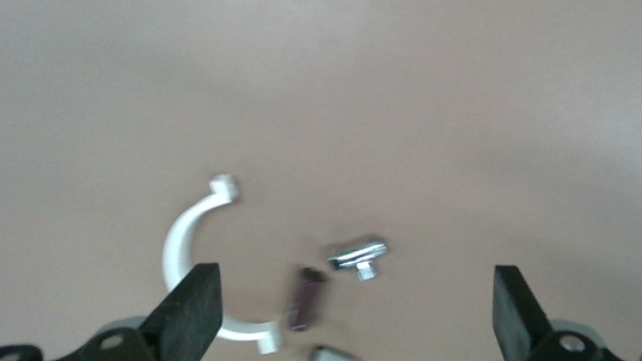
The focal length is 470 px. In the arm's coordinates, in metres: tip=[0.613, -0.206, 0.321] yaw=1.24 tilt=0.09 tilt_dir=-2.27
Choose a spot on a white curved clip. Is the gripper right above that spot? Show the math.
White curved clip: pixel (176, 251)
Going straight down, the gripper lands at: (403, 157)
Error right in the image ≈ -0.251 m
Error up in the image ≈ -0.101 m
Image right, in the arm's axes = (cos(yaw), sin(yaw)) = (cos(1.24), sin(1.24)) = (0.325, 0.946)
Image up, in the arm's axes = (-sin(yaw), cos(yaw)) = (-0.946, 0.325)
Move = error right × image right + error up × image up = -0.251 × (0.325, 0.946) + (-0.101) × (-0.946, 0.325) = (0.014, -0.270) m
Goal = tip + move = (0.613, -0.206) + (0.014, -0.270) = (0.627, -0.476) m
Length of the move = √(0.014² + (-0.270)²) = 0.270 m
Lined up (within 0.02 m)? 0.270 ≥ 0.02, so no
